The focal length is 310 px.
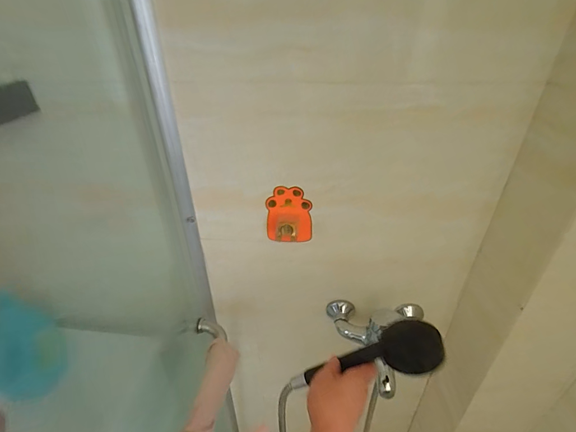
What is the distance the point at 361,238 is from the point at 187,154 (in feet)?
1.209

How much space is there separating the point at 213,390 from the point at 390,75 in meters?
0.585

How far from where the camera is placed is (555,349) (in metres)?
0.501

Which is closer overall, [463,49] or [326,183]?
[463,49]

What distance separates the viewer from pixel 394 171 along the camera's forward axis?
544mm

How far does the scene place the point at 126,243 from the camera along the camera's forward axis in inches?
30.39

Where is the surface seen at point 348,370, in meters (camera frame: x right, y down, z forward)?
(0.084, 0.215, 0.431)

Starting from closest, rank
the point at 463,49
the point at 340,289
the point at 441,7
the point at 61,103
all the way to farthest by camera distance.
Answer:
the point at 441,7, the point at 463,49, the point at 61,103, the point at 340,289

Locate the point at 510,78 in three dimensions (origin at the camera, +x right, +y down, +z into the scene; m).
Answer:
(0.323, -0.199, 0.449)

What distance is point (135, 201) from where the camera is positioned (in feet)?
2.373

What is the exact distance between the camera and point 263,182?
1.852ft

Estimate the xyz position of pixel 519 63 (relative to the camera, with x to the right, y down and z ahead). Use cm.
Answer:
(32.4, -21.3, 43.3)

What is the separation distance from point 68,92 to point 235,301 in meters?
0.526

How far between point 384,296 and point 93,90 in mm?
696

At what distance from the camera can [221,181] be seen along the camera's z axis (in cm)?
57.0

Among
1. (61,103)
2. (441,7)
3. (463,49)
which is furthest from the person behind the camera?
(61,103)

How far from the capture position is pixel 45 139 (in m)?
0.600

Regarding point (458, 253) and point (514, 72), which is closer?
point (514, 72)

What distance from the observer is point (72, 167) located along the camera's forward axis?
651 millimetres

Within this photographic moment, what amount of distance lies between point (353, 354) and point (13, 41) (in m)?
0.715

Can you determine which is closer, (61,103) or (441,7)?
(441,7)

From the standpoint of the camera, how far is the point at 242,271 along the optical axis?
68.0cm

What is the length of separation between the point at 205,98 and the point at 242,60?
0.087 m
